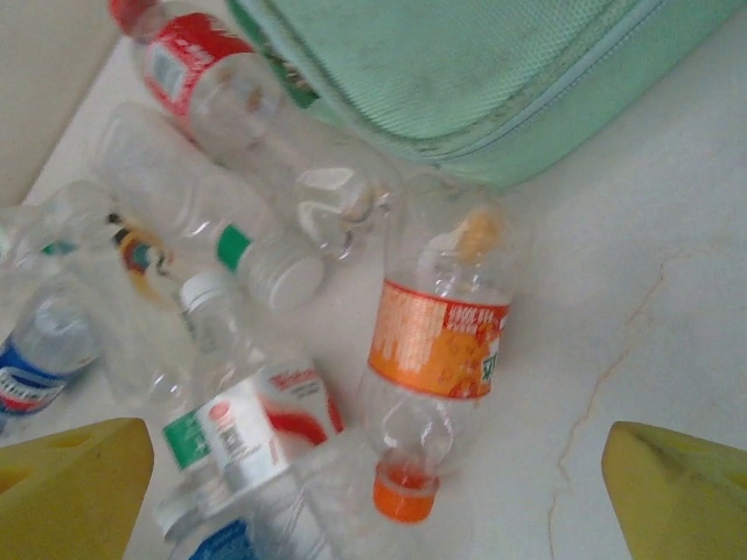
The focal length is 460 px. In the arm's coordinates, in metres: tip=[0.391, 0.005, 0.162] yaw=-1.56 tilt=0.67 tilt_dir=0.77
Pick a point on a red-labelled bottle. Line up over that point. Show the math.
Red-labelled bottle: at (193, 64)
Spot straight below the gripper: (518, 350)
Error right in the picture ~ -0.153 m
Error up in the picture ~ 0.146 m
Picture right, in the arm's axes = (cos(yaw), sin(yaw)) = (cos(-1.56), sin(-1.56)) = (0.011, -1.000)
Picture up, in the arm's axes = (-sin(yaw), cos(yaw)) = (1.000, 0.011)
Move = error right * picture right + error up * picture up = -0.153 * (0.011, -1.000) + 0.146 * (1.000, 0.011) = (0.144, 0.155) m
Goal = tip + move = (0.391, 0.005) + (0.144, 0.155) = (0.535, 0.160) m
Length of the move = sqrt(0.144**2 + 0.155**2) = 0.212 m
Lined up to begin with (within 0.02 m)? 0.212 >= 0.02, so no
